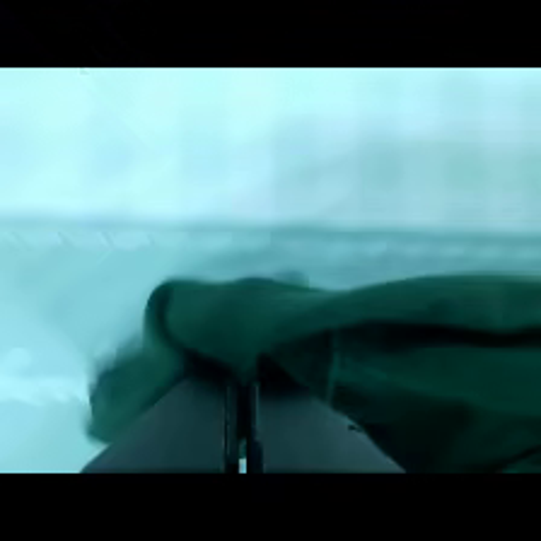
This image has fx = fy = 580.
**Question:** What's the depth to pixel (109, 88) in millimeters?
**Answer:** 495 millimetres

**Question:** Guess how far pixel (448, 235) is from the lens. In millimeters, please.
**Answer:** 510 millimetres

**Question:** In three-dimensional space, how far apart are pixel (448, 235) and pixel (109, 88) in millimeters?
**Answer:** 319 millimetres

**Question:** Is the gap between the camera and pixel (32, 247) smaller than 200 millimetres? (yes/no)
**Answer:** no

